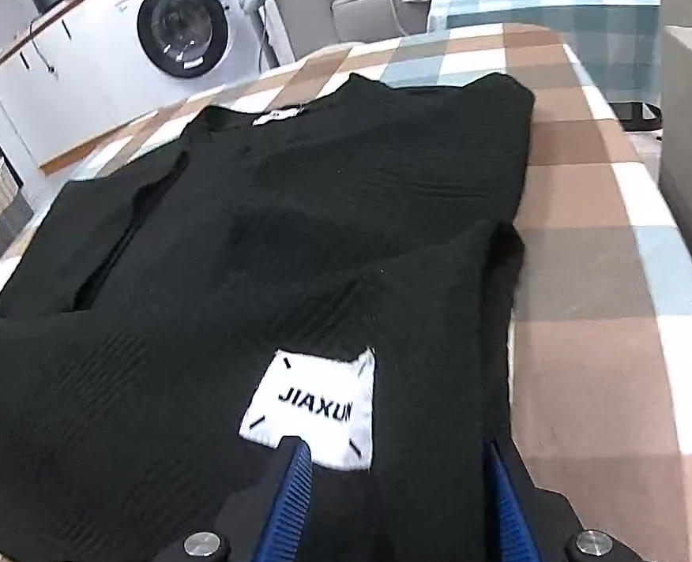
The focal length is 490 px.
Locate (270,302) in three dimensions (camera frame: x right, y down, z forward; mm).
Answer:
(-36, 10, 228)

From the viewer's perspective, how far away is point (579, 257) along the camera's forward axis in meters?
0.217

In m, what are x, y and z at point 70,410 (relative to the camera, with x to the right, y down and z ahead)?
(-0.151, 0.065, 0.225)

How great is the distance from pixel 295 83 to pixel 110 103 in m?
2.450

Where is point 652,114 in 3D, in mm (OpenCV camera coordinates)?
(786, -467, 1032)

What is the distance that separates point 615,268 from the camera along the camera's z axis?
0.672 ft

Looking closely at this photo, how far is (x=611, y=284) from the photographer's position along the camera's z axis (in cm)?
19.9

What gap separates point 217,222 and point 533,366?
22.9cm

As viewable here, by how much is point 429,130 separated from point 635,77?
3.322ft

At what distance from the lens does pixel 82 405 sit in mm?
224

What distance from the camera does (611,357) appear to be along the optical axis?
6.78 inches

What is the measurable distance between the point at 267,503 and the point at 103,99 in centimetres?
296.6

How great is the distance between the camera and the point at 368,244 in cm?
25.6

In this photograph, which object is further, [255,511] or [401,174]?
[401,174]

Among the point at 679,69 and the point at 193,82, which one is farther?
the point at 193,82

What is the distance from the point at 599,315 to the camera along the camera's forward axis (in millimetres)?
189

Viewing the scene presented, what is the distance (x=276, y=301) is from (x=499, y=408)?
0.375ft

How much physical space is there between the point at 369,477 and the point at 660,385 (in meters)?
0.118

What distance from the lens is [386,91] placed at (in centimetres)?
41.2

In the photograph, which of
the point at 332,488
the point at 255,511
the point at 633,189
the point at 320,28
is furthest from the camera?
the point at 320,28

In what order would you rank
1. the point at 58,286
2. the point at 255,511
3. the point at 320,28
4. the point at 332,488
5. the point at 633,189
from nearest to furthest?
the point at 255,511
the point at 332,488
the point at 633,189
the point at 58,286
the point at 320,28

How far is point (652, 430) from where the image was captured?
5.66 inches

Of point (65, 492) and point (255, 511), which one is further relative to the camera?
point (65, 492)
